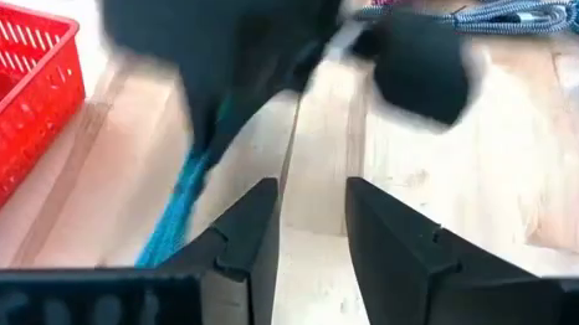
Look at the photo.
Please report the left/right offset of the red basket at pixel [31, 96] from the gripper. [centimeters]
Left: 13.9 centimeters
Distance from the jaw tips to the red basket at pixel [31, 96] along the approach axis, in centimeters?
10.5 centimeters
